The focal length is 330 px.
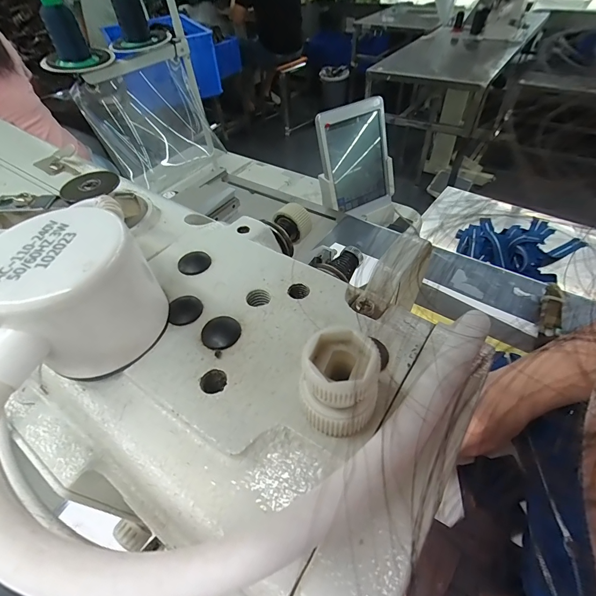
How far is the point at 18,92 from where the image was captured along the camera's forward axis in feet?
3.034

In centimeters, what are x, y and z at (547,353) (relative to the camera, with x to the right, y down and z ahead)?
(26.1, 5.8, 34.5)

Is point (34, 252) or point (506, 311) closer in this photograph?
point (34, 252)

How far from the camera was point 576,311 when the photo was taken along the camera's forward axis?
0.403 meters

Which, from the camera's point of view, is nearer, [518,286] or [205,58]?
[518,286]

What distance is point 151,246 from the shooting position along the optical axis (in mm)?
137

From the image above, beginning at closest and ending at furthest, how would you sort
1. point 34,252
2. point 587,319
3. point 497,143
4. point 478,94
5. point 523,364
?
point 34,252, point 523,364, point 587,319, point 478,94, point 497,143

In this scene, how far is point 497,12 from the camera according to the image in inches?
61.80

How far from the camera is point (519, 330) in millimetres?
398

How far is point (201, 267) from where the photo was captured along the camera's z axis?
4.92 inches

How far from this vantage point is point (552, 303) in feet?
1.342

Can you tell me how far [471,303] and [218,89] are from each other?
1353 millimetres

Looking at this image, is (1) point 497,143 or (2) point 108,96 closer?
(2) point 108,96

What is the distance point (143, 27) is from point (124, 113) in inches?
6.66

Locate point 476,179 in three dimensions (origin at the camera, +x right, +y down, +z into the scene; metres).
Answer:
(1.102, -0.731, 2.046)

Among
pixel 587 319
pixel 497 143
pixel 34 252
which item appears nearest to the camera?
pixel 34 252

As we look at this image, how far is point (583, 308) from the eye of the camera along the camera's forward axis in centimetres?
40.9

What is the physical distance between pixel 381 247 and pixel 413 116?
4.269 feet

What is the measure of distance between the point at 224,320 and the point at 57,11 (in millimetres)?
764

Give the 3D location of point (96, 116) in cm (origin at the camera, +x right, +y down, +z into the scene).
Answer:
(-41.9, -37.7, 69.0)

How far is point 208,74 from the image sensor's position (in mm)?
1304

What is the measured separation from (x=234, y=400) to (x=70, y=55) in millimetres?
803

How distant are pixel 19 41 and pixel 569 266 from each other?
211.6 centimetres
